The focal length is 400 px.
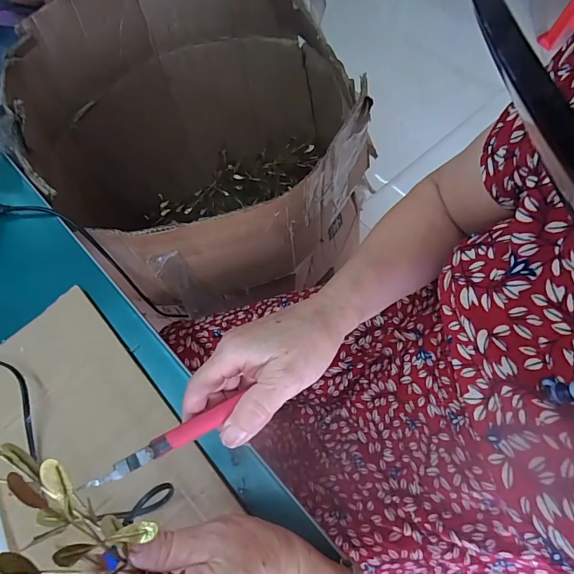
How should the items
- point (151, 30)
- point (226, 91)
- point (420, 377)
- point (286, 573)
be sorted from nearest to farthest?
point (286, 573)
point (420, 377)
point (151, 30)
point (226, 91)

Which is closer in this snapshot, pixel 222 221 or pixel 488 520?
pixel 488 520

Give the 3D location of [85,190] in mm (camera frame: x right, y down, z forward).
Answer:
(-500, -240, 955)

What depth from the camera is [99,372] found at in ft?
1.23

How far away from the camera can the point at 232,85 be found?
104.8 cm

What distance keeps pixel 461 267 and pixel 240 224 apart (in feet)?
0.93

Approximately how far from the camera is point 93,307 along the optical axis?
1.298 ft

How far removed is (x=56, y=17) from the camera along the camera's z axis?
0.74m

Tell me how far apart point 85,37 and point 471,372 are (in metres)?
0.97

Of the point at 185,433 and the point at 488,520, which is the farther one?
the point at 488,520

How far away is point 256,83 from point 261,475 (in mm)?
998

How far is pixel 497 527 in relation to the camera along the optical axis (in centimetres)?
37.1

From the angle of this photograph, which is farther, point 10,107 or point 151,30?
point 151,30

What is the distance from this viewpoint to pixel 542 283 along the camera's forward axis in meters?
0.23

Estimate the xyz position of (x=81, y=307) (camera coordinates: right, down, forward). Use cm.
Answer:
(-21.1, 2.1, 39.8)

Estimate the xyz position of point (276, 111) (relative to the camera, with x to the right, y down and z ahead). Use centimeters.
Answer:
(-3.1, -50.2, 111.6)

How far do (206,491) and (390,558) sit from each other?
23.1 centimetres

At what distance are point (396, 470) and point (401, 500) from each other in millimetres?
29

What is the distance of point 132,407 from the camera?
0.36 metres

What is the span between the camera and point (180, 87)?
1052 mm

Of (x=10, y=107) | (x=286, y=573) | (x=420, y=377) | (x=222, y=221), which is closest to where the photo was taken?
(x=286, y=573)

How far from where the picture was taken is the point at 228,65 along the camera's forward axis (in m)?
1.01

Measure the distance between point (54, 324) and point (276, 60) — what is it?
0.87 meters
